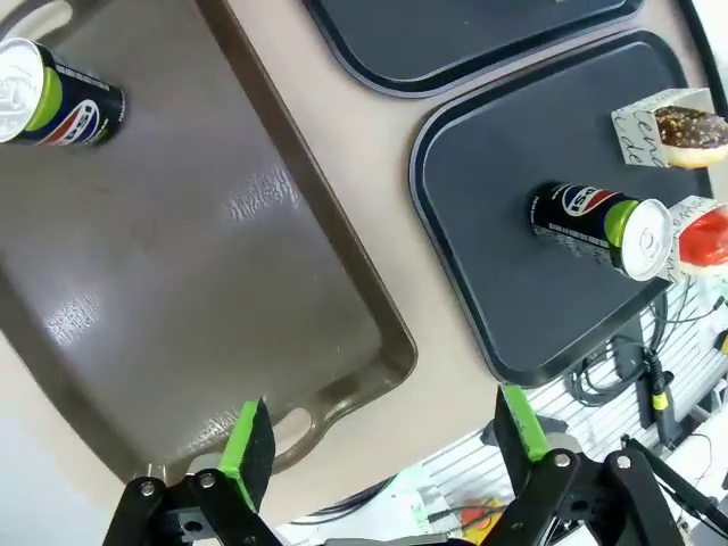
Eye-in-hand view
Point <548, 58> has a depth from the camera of 28.4 centimetres.
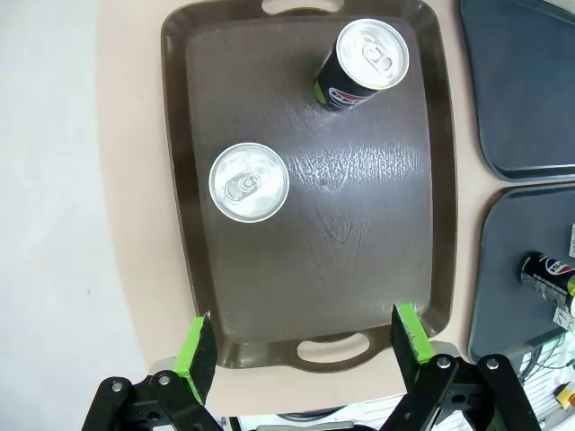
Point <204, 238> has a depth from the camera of 33.3 centimetres.
